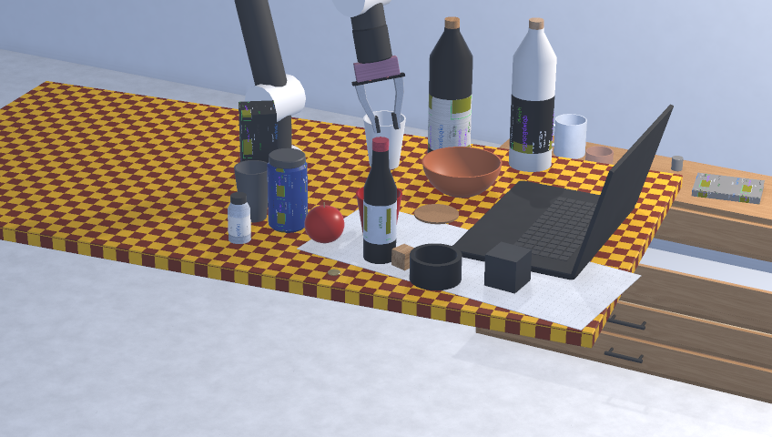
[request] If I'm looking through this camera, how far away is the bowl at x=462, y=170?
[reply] approx. 3.47 m
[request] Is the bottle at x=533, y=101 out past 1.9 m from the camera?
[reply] yep
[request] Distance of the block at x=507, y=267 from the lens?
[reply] approx. 3.00 m
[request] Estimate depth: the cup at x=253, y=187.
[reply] approx. 3.24 m
